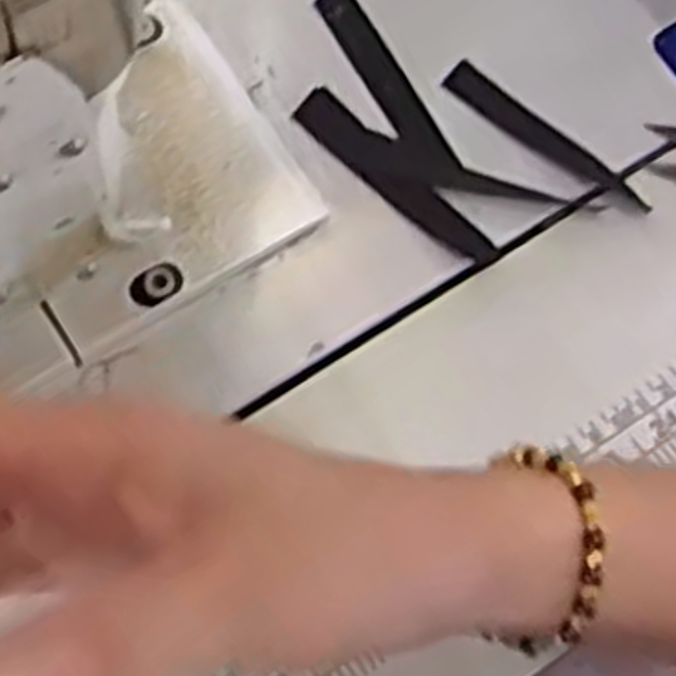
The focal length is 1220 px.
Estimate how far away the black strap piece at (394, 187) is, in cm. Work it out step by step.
Endpoints: (305, 96), (491, 260)
Real size ≈ 8.7 cm
Apparent size = √((491 − 305)² + (260 − 96)²) = 248 px
Distance = focal length × real size / apparent size = 1220 × 8.7 / 248 = 42.8 cm
